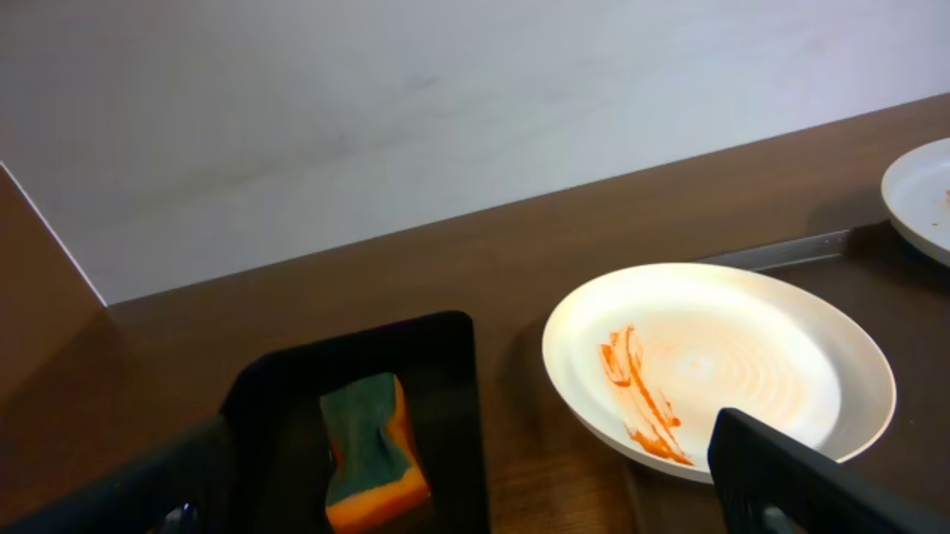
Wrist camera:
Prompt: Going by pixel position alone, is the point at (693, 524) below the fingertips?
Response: yes

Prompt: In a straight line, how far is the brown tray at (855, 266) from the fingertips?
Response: 38.9 cm

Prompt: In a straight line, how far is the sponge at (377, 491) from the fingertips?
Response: 20.1 cm

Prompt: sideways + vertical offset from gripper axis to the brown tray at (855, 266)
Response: right by 28.5 cm / down by 8.4 cm

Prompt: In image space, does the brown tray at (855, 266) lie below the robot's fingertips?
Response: no

